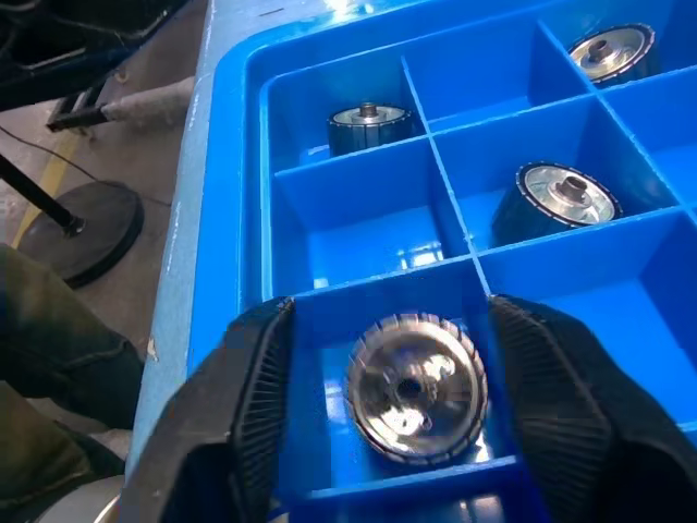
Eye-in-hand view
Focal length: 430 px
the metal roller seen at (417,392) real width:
0.036 m.
